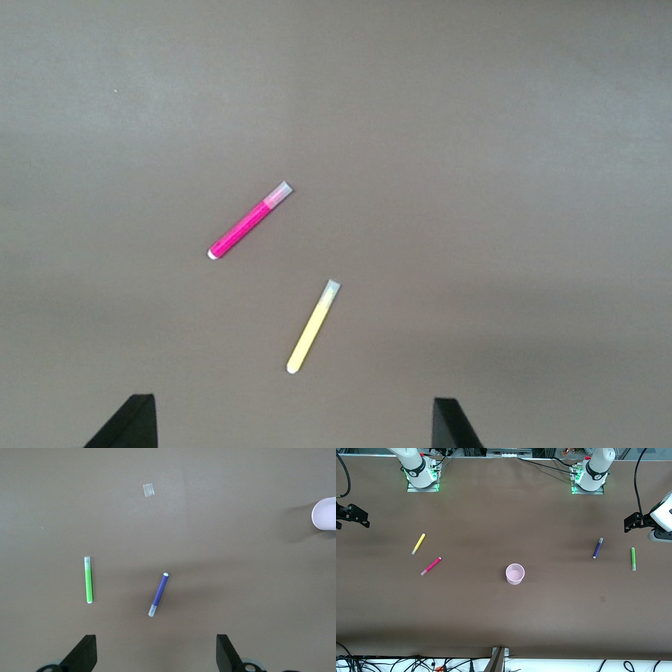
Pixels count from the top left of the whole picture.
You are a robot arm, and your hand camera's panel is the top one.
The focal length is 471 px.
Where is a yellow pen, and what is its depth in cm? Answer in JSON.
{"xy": [312, 327], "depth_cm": 60.4}
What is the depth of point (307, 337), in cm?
60.6
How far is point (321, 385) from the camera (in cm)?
61.8
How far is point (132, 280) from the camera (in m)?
0.602
